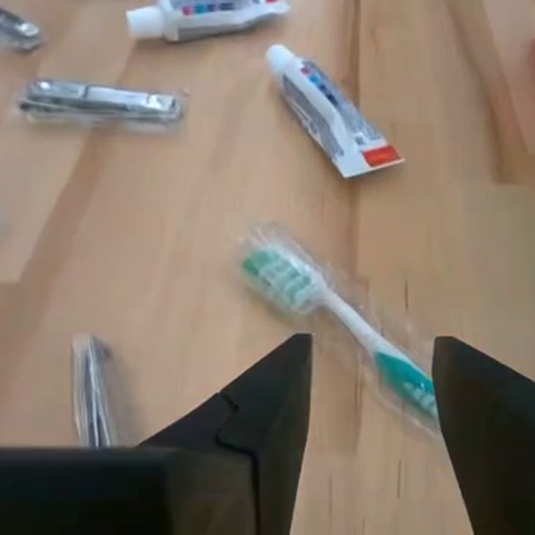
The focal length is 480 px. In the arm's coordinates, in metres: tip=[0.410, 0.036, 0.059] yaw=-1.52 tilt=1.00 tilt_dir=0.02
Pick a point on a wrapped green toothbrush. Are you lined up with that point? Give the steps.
Wrapped green toothbrush: at (338, 315)
Where the gripper would land, going straight down: (354, 448)
Error right in the image ≈ -0.006 m
Error up in the image ≈ 0.050 m
Image right, in the arm's axes = (cos(yaw), sin(yaw)) = (cos(-1.52), sin(-1.52)) = (0.051, -0.999)
Image up, in the arm's axes = (-sin(yaw), cos(yaw)) = (0.999, 0.051)
Move = error right × image right + error up × image up = -0.006 × (0.051, -0.999) + 0.050 × (0.999, 0.051) = (0.050, 0.009) m
Goal = tip + move = (0.410, 0.036) + (0.050, 0.009) = (0.460, 0.045) m
Length of the move = √(0.050² + 0.009²) = 0.051 m
Lined up (within 0.02 m)? 0.051 ≥ 0.02, so no
